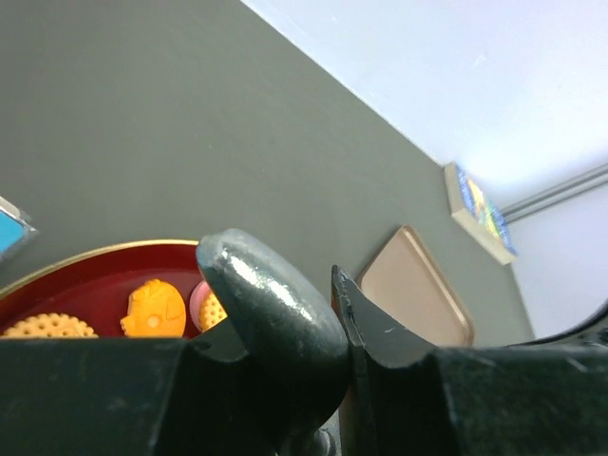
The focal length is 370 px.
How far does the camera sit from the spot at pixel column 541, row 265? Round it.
Somewhere near 79 cm.
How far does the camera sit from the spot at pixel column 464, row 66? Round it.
Somewhere near 56 cm.
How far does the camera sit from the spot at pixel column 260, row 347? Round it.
Somewhere near 7 cm.
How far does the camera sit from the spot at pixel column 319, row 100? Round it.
Somewhere near 50 cm.
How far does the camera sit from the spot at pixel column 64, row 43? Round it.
Somewhere near 27 cm.
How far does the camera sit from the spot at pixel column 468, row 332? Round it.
Somewhere near 52 cm.
